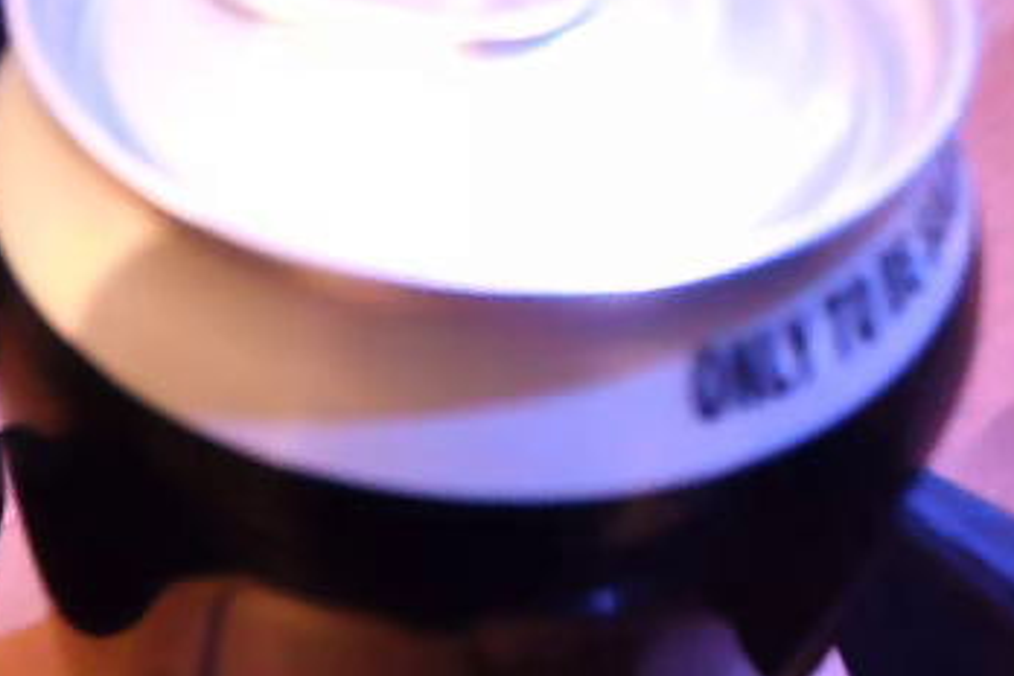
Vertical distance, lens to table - 155 millimeters
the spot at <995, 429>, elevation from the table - 0 millimeters
